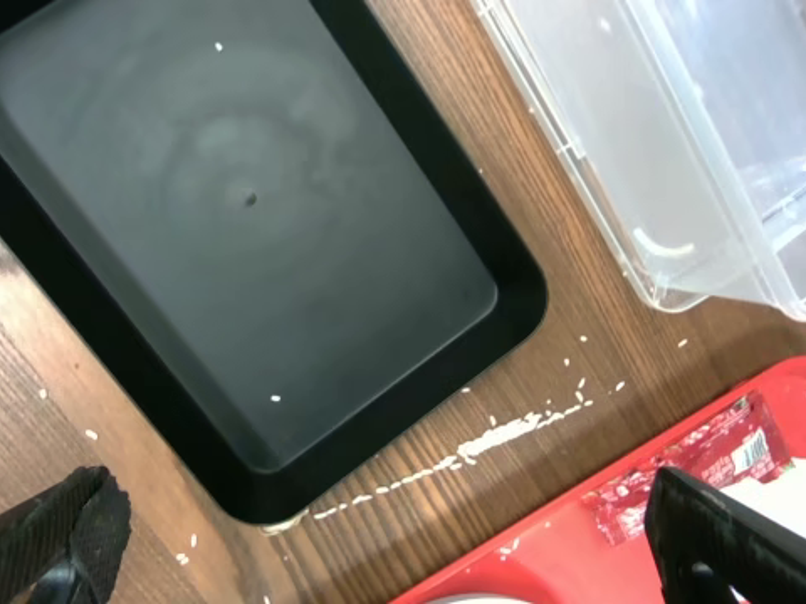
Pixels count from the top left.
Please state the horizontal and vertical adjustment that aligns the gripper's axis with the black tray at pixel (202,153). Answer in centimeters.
9.4 centimeters left, 1.9 centimeters up
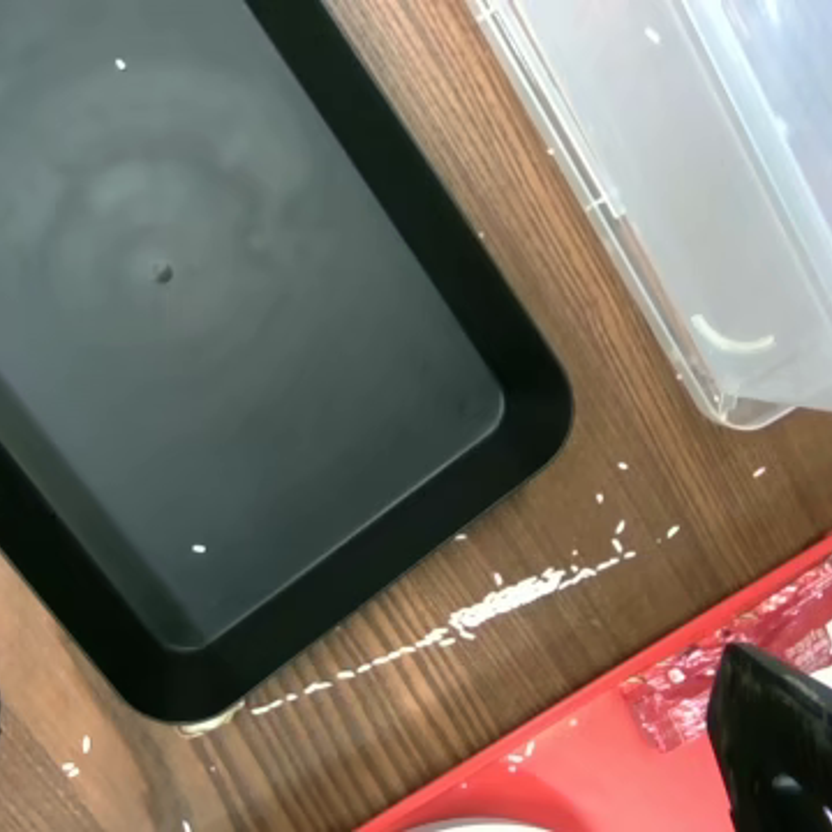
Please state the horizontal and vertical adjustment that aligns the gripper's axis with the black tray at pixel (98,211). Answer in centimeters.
9.4 centimeters left, 1.9 centimeters up
